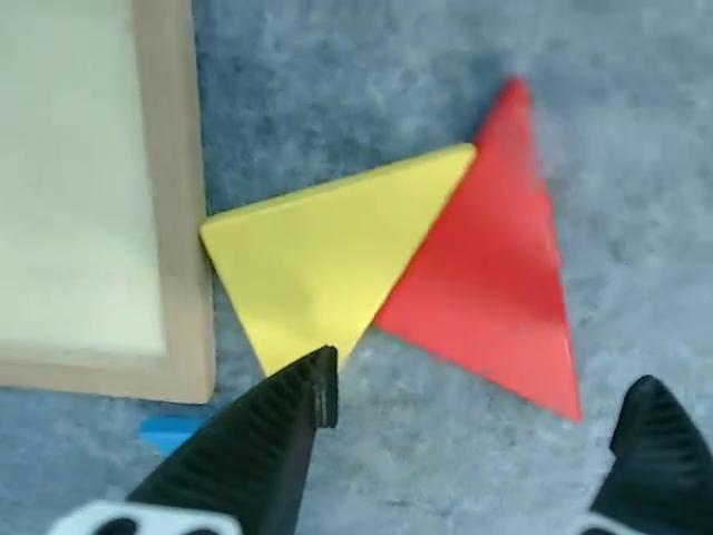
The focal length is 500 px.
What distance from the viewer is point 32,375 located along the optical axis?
144 mm

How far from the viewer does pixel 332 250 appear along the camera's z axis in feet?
0.407

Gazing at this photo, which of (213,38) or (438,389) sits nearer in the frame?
(213,38)

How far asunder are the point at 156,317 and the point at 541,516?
5.62 inches

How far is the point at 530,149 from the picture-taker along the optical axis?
4.41 inches

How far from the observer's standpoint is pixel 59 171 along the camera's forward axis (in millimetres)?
124

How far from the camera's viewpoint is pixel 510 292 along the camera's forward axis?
0.126 metres

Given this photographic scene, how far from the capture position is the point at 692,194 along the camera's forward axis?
124 millimetres

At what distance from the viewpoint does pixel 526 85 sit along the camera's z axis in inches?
4.52

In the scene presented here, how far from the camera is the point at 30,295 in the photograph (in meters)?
0.140

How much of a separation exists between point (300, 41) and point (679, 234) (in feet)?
0.343

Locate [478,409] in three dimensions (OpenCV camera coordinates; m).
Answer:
(0.033, 0.044, 0.155)

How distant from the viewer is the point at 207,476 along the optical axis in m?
0.083

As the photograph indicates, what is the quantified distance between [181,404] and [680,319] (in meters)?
0.148

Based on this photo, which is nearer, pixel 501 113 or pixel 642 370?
pixel 501 113

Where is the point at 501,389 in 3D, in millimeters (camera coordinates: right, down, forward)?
(40, 37, 151)

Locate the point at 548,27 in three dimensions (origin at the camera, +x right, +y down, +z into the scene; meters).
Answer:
(0.039, -0.053, 0.110)

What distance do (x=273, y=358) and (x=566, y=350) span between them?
0.258ft

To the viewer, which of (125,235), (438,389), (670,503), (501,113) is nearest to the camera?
(670,503)

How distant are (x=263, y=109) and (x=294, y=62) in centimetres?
1.3

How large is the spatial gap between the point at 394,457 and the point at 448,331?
0.182 ft

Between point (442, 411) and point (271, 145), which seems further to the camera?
point (442, 411)

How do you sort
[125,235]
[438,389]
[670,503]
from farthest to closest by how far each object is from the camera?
[438,389], [125,235], [670,503]
